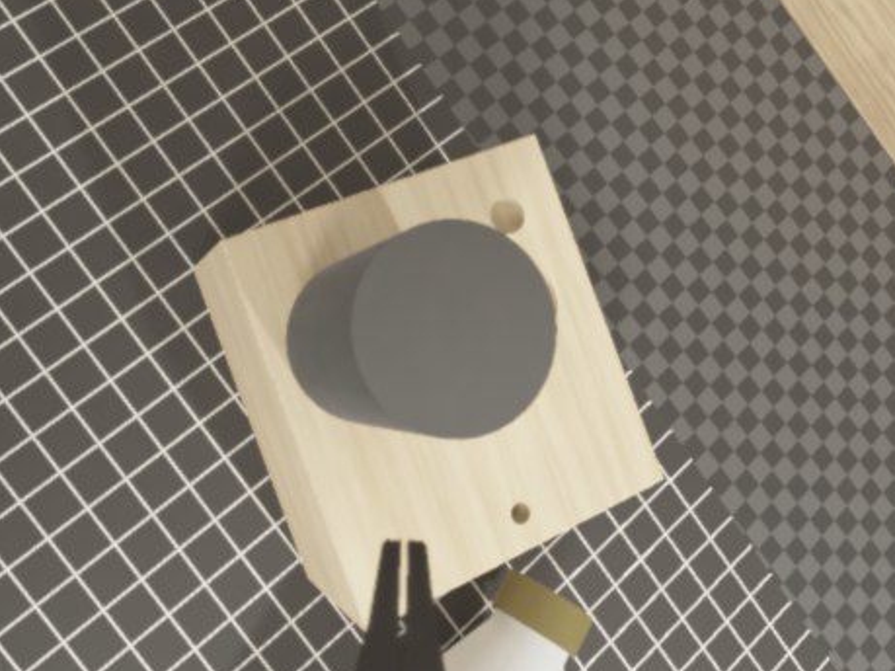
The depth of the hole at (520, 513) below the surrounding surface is 0.3 inches.
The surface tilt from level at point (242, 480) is 0 degrees.
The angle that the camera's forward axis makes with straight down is 22 degrees.
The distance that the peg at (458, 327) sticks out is 2.5 inches.
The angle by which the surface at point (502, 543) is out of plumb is 90 degrees.
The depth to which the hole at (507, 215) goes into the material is 0.3 inches.
